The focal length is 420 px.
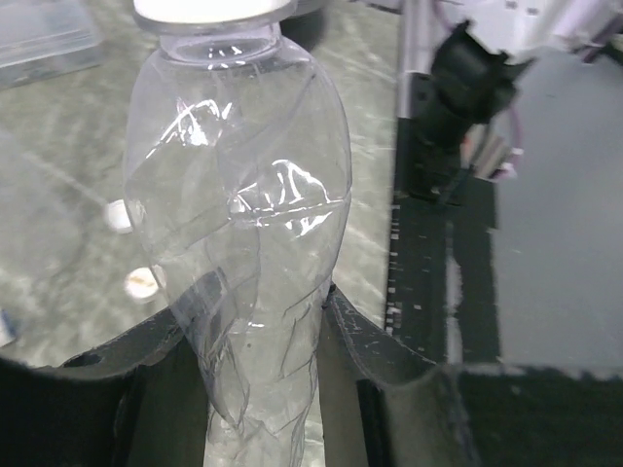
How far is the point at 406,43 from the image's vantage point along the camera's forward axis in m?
0.61

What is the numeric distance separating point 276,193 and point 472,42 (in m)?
0.39

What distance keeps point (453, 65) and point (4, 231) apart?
415 millimetres

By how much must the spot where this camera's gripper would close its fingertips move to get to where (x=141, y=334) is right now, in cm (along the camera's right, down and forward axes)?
(-2.2, 0.4, -5.9)

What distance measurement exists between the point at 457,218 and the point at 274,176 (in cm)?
42.5

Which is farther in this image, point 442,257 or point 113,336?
point 442,257

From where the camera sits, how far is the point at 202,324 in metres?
0.10

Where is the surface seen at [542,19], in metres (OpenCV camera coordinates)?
(0.196, -0.181, 0.366)

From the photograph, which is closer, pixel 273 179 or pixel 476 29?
pixel 273 179

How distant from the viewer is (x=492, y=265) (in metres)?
0.46

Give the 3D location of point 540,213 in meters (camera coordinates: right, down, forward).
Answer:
(0.273, -0.024, 0.515)

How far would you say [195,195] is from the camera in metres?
0.09

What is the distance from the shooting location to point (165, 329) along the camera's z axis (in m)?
0.09

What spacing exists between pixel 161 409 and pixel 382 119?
50.7cm

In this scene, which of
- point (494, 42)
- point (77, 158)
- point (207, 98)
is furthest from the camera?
point (77, 158)

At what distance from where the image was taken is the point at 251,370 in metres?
0.11

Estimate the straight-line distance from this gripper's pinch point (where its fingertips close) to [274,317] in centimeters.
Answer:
4.3

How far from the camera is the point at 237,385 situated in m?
0.11

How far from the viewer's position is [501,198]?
0.51 m

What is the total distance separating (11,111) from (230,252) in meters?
0.47

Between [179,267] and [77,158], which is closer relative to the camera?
[179,267]

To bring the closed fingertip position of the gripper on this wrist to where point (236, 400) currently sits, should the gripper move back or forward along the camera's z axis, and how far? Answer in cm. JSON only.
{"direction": "back", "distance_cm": 3.6}

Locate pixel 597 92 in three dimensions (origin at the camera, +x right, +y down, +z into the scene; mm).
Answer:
(431, -213, 656)

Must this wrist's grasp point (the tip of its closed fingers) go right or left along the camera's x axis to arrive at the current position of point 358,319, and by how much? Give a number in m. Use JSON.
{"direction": "right", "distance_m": 0.027}

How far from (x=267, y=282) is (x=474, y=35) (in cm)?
39.8

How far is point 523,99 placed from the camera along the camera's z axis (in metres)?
0.61

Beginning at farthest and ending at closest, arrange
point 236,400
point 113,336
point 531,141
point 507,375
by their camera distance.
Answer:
point 531,141 → point 113,336 → point 236,400 → point 507,375
